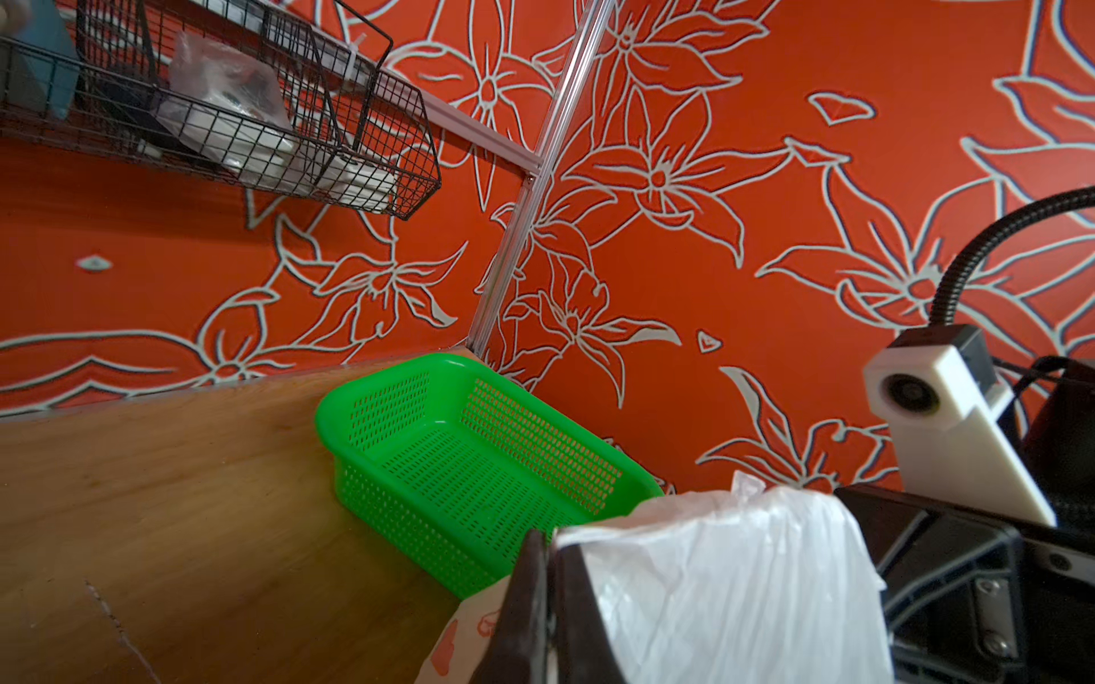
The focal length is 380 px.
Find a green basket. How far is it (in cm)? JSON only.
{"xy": [462, 464], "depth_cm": 52.1}
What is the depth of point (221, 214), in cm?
41.2
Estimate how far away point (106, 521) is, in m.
0.307
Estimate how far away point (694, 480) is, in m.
0.683
